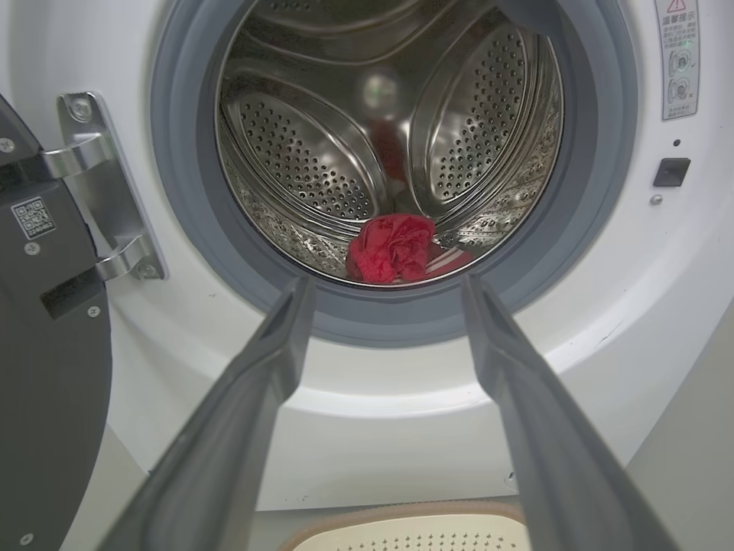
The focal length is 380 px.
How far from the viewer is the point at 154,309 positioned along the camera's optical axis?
0.340m

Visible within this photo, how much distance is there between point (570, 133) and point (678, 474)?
570 millimetres

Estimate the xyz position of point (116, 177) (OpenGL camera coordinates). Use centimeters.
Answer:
(-17.5, 6.9, -27.1)

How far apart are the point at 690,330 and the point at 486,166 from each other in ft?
1.387

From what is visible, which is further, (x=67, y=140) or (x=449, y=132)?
(x=449, y=132)

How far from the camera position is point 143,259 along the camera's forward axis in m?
0.308

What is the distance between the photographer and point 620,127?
0.243 meters

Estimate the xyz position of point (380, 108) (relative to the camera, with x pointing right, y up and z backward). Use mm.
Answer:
(21, 267, -594)

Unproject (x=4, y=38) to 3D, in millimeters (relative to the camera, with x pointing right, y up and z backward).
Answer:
(-204, 133, -209)

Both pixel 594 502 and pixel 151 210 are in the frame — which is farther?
pixel 151 210

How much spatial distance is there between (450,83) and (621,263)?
1.348ft

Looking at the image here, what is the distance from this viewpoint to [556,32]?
25.0 cm

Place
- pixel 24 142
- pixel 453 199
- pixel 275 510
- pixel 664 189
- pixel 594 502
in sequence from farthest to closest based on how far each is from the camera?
pixel 453 199, pixel 275 510, pixel 664 189, pixel 24 142, pixel 594 502

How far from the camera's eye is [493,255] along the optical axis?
0.384m

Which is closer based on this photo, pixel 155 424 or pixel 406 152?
pixel 155 424

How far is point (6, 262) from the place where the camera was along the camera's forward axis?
0.703 ft

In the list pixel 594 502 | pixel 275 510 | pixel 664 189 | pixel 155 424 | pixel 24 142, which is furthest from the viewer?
pixel 275 510

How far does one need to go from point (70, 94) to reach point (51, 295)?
12.8 cm

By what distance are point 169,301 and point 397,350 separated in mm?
211

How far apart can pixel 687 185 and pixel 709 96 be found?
6.6cm

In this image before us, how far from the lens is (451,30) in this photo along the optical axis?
0.537m

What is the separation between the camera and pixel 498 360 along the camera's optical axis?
7.6 cm

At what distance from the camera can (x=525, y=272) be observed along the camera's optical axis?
0.324m
